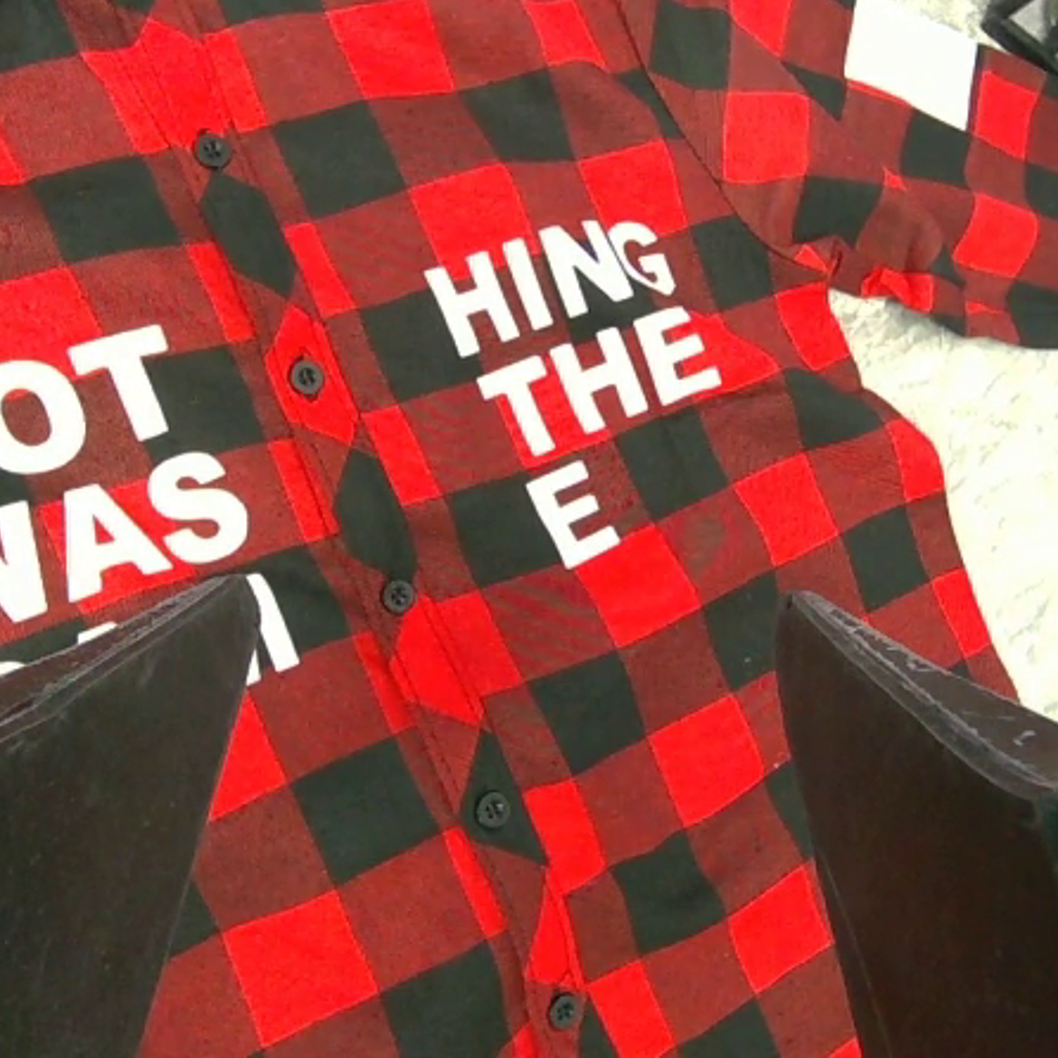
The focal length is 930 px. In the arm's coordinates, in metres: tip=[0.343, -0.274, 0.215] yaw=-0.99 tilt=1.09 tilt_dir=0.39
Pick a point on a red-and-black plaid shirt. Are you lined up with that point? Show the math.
Red-and-black plaid shirt: at (373, 264)
Going straight down, the gripper lands at: (345, 631)
Offset right in the picture ≈ 0.002 m
Offset up in the picture ≈ 0.134 m
Picture right, in the arm's axes = (cos(yaw), sin(yaw)) = (cos(-0.99), sin(-0.99)) = (0.549, -0.836)
Picture up, in the arm's axes = (-sin(yaw), cos(yaw)) = (0.836, 0.549)
Move = offset right * picture right + offset up * picture up = 0.002 * (0.549, -0.836) + 0.134 * (0.836, 0.549) = (0.113, 0.072) m
Goal = tip + move = (0.343, -0.274) + (0.113, 0.072) = (0.456, -0.202) m
Distance to move = sqrt(0.113^2 + 0.072^2) = 0.134 m
Lined up (within 0.02 m)? 0.134 >= 0.02, so no
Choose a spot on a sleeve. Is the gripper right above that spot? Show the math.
Sleeve: at (895, 155)
Going straight down, the gripper lands at: (345, 631)
Offset right in the picture ≈ 0.243 m
Offset up in the picture ≈ 0.227 m
Picture right, in the arm's axes = (cos(yaw), sin(yaw)) = (cos(-0.99), sin(-0.99)) = (0.549, -0.836)
Picture up, in the arm's axes = (-sin(yaw), cos(yaw)) = (0.836, 0.549)
Move = offset right * picture right + offset up * picture up = 0.243 * (0.549, -0.836) + 0.227 * (0.836, 0.549) = (0.323, -0.079) m
Goal = tip + move = (0.343, -0.274) + (0.323, -0.079) = (0.666, -0.353) m
Distance to move = sqrt(0.323^2 + (-0.079)^2) = 0.333 m
Lined up (within 0.02 m)? 0.333 >= 0.02, so no
